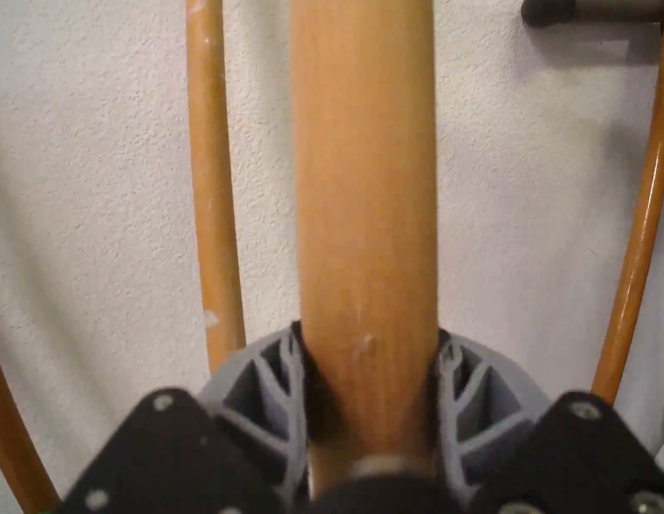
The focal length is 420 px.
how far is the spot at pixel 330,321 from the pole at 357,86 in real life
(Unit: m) 0.056
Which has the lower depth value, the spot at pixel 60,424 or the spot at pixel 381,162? spot at pixel 381,162
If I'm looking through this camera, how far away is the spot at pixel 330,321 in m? 0.104
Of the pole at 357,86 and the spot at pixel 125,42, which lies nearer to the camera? pole at 357,86
